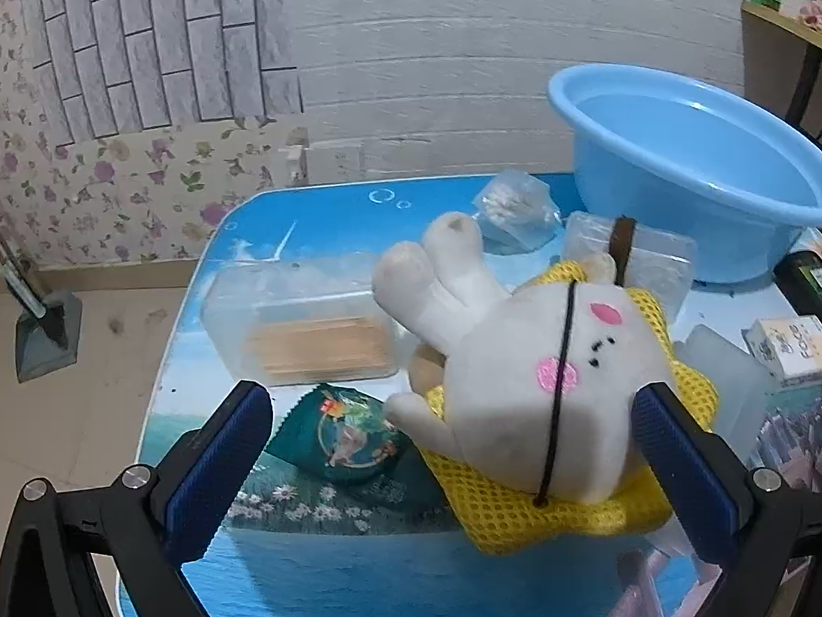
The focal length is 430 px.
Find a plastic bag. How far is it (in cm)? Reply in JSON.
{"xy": [515, 210], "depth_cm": 26.5}
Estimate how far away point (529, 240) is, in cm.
28.5
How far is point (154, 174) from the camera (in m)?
0.779
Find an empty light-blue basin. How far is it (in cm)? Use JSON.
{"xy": [595, 91], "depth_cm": 34.6}
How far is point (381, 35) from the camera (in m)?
0.666
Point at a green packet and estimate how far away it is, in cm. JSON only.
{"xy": [344, 433], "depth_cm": 18.1}
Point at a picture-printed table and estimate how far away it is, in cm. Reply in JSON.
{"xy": [379, 597], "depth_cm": 13.2}
